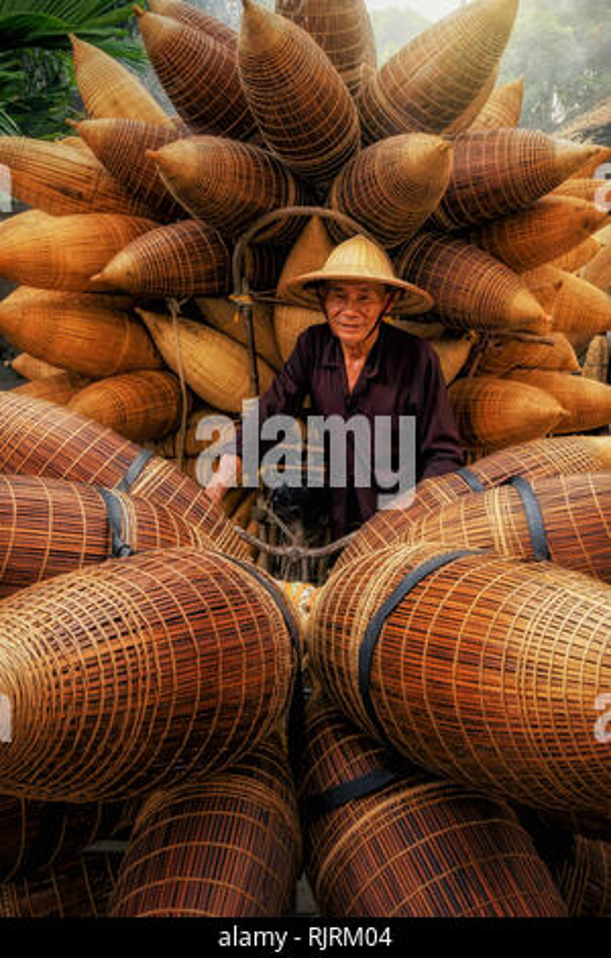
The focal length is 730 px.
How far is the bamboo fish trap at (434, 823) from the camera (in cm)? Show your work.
Endpoints: (305, 868), (548, 870)
Real size ~ 32.7 cm
Size in pixels = sqrt((548 - 305)**2 + (870 - 868)**2) = 243 px
Depth = focal length * real size / size in pixels = 730 * 32.7 / 243 = 98.2 cm
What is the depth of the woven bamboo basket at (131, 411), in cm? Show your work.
Endpoints: (67, 407), (182, 398)
Real size ~ 35.4 cm
Size in pixels = sqrt((182 - 67)**2 + (407 - 398)**2) = 115 px
Depth = focal length * real size / size in pixels = 730 * 35.4 / 115 = 224.7 cm
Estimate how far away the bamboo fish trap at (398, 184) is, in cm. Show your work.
Endpoints: (434, 135), (356, 230)
Real size ~ 29.9 cm
Size in pixels = sqrt((434 - 356)**2 + (230 - 135)**2) = 123 px
Depth = focal length * real size / size in pixels = 730 * 29.9 / 123 = 177.5 cm
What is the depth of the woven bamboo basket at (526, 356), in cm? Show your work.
Endpoints: (475, 357), (576, 355)
Real size ~ 33.9 cm
Size in pixels = sqrt((576 - 475)**2 + (357 - 355)**2) = 101 px
Depth = focal length * real size / size in pixels = 730 * 33.9 / 101 = 245.0 cm
